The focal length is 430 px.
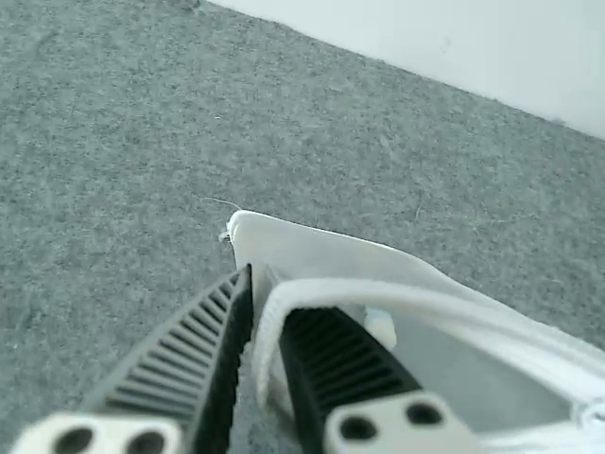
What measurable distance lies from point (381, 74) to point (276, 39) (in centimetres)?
9.9

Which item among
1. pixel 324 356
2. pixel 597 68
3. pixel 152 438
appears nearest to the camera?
pixel 152 438

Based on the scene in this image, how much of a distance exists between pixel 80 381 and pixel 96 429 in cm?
18.0

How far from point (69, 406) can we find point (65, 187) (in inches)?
5.34

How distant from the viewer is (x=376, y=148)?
338 mm

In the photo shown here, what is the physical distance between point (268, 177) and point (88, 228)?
0.401 feet

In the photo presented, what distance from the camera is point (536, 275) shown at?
0.994 ft

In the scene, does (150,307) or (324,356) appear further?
(150,307)

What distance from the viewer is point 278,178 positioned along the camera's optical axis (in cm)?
30.9

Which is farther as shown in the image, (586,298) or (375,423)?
(586,298)

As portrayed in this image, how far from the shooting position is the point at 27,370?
0.733 feet

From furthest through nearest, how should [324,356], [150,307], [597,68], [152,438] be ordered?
[597,68], [150,307], [324,356], [152,438]

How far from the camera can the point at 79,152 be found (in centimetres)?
29.1

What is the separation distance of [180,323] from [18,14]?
1.210ft

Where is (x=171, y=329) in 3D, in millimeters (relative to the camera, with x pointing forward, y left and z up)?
(105, 32, -24)

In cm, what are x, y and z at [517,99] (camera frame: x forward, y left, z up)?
(39.8, -19.9, 12.2)

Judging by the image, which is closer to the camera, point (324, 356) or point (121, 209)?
point (324, 356)

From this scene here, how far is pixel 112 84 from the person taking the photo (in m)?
0.325

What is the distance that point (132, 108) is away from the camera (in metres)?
0.317

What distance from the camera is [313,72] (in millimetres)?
371

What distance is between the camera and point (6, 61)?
1.044 feet

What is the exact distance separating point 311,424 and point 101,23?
0.381m

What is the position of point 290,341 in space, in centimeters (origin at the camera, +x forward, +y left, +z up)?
(10.8, 0.3, -2.8)
